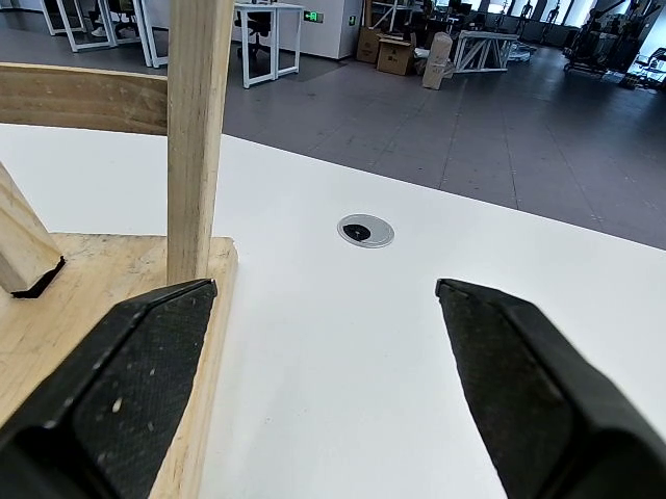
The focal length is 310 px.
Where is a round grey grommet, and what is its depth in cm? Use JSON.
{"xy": [366, 231], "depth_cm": 32.6}
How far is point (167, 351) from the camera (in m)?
0.073
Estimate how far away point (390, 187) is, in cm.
40.1
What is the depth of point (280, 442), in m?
0.173
